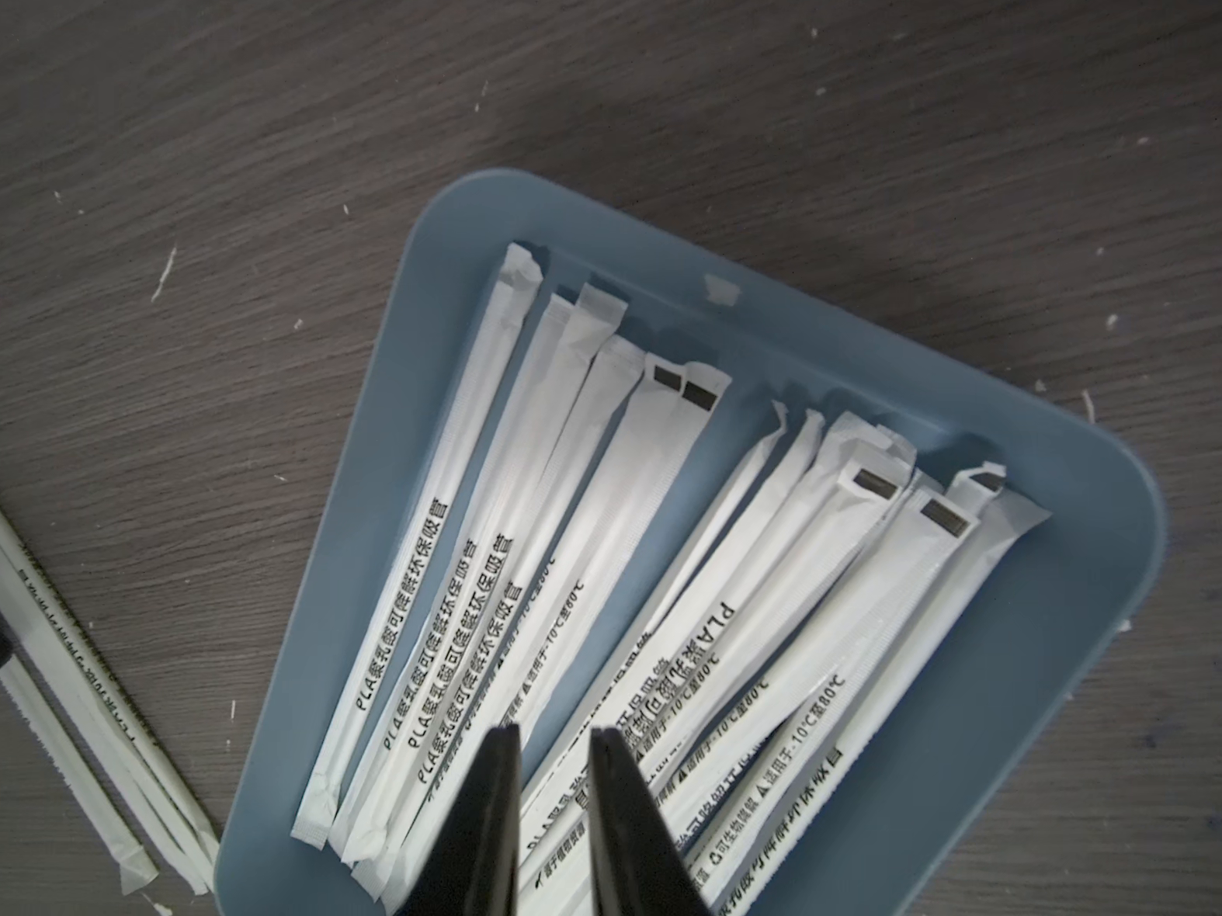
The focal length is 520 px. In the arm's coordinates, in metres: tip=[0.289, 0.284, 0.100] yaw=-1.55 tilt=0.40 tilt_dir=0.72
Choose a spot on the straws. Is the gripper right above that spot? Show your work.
Straws: at (570, 502)
Going straight down, the gripper lands at: (637, 582)
Error right in the picture ~ -0.022 m
Error up in the picture ~ 0.023 m
Picture right, in the arm's axes = (cos(yaw), sin(yaw)) = (cos(-1.55), sin(-1.55)) = (0.021, -1.000)
Picture up, in the arm's axes = (-sin(yaw), cos(yaw)) = (1.000, 0.021)
Move = error right * picture right + error up * picture up = -0.022 * (0.021, -1.000) + 0.023 * (1.000, 0.021) = (0.023, 0.022) m
Goal = tip + move = (0.289, 0.284) + (0.023, 0.022) = (0.312, 0.306) m
Length of the move = sqrt(0.023**2 + 0.022**2) = 0.032 m
Lined up (within 0.02 m)? 0.032 >= 0.02, so no
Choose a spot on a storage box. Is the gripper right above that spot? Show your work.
Storage box: at (1055, 629)
Going straight down, the gripper lands at: (637, 582)
Error right in the picture ~ 0.105 m
Error up in the picture ~ 0.006 m (as if seen from straight overhead; perspective puts the point's pixel below the landing spot)
Picture right, in the arm's axes = (cos(yaw), sin(yaw)) = (cos(-1.55), sin(-1.55)) = (0.021, -1.000)
Picture up, in the arm's axes = (-sin(yaw), cos(yaw)) = (1.000, 0.021)
Move = error right * picture right + error up * picture up = 0.105 * (0.021, -1.000) + 0.006 * (1.000, 0.021) = (0.008, -0.105) m
Goal = tip + move = (0.289, 0.284) + (0.008, -0.105) = (0.297, 0.179) m
Length of the move = sqrt(0.008**2 + (-0.105)**2) = 0.105 m
Lined up (within 0.02 m)? 0.105 >= 0.02, so no
